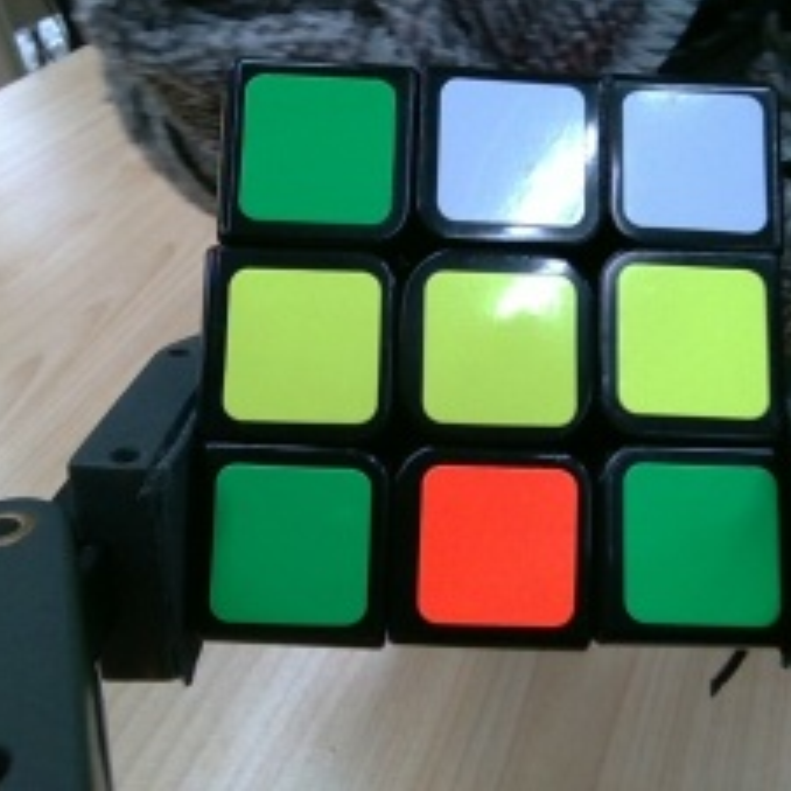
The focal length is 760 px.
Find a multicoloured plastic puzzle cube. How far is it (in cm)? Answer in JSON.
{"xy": [491, 400], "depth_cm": 8.1}
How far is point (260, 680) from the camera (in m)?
0.189
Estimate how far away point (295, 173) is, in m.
0.082
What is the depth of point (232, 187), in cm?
8.2
